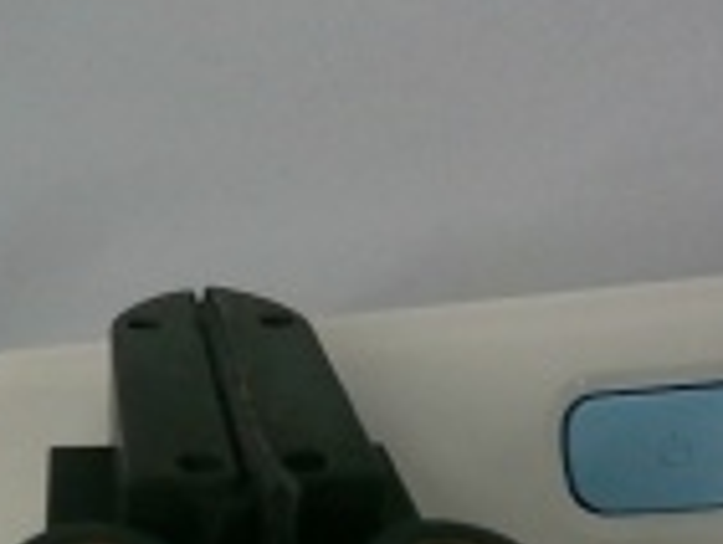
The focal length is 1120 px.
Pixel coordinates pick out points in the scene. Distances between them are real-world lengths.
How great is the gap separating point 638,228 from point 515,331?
0.038 meters

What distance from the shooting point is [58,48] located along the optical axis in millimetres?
145

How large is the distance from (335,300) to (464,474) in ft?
0.123

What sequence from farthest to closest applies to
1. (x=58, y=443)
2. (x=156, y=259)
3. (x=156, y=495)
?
(x=156, y=259) → (x=58, y=443) → (x=156, y=495)

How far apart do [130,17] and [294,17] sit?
0.021m

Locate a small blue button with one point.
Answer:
(669,449)

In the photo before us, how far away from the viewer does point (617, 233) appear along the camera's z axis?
0.473 ft

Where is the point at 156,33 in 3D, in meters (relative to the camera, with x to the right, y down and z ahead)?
(-0.027, -0.031, 0.145)

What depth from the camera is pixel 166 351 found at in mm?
92

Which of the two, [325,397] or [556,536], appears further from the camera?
[556,536]

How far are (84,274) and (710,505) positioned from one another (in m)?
0.077

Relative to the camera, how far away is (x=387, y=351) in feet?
0.369

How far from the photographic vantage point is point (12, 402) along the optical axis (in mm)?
112

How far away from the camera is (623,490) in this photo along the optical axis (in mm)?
111

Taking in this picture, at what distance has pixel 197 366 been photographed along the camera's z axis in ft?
0.297

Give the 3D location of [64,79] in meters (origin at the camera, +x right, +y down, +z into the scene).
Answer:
(-0.040, -0.026, 0.144)

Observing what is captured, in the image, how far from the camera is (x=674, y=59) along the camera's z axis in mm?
146

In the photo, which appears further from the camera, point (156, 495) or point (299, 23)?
point (299, 23)
